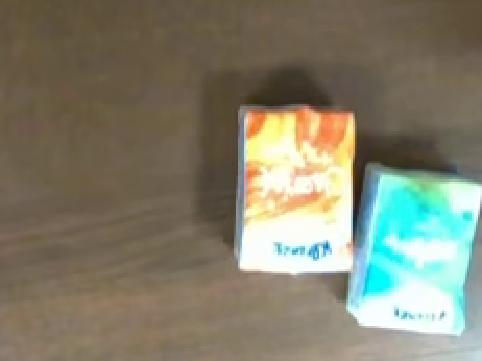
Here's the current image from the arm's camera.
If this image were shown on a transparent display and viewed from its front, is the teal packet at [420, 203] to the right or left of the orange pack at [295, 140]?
right
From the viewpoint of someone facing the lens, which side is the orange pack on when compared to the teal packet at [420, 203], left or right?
right
